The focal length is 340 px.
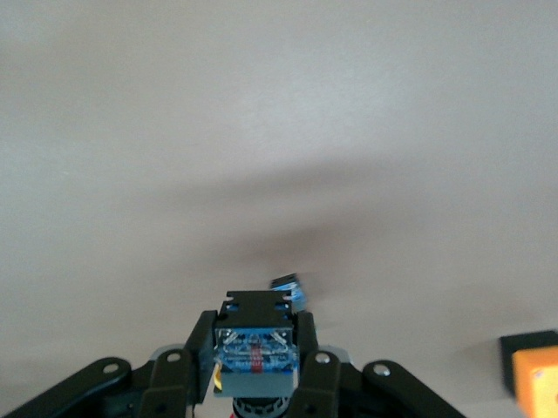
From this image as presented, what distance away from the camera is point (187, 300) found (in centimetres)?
44.6

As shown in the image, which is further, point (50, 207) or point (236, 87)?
point (50, 207)

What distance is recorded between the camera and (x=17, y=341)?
0.475 metres

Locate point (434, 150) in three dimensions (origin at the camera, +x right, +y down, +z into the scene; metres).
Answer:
(0.177, -0.070, 0.388)

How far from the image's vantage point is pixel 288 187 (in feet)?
1.338

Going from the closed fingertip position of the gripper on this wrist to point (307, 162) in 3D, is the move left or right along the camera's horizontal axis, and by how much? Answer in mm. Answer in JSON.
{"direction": "right", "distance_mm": 42}

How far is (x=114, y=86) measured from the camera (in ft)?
1.300

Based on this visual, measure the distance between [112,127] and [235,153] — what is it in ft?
0.507

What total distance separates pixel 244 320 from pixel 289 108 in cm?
29.4

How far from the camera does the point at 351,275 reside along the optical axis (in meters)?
0.425

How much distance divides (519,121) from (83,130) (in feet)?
1.675

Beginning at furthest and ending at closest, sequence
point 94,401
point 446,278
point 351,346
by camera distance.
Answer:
point 351,346, point 446,278, point 94,401

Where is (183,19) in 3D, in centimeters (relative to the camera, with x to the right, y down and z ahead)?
(-11.0, -21.5, 37.6)

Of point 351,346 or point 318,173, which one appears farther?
point 351,346

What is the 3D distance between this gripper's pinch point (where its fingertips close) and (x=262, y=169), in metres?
0.265

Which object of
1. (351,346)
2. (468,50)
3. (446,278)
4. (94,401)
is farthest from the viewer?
(351,346)

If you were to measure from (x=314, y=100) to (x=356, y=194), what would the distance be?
0.120m

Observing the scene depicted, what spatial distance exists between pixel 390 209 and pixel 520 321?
0.225 meters

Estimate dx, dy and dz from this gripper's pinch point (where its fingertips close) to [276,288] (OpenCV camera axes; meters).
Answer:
(0.006, 0.035, 0.242)

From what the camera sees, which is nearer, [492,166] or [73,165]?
[492,166]

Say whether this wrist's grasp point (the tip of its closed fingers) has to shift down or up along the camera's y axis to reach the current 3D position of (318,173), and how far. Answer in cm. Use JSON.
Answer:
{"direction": "up", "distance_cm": 10.3}

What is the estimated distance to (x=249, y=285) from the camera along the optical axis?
43.7 cm

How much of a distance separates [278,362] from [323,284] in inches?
11.45

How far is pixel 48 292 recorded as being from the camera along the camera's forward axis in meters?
0.456

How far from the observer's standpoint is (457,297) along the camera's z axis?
422mm

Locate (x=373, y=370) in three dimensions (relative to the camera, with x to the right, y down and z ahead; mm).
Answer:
(30, 52, 108)

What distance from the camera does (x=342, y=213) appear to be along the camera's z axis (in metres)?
0.410
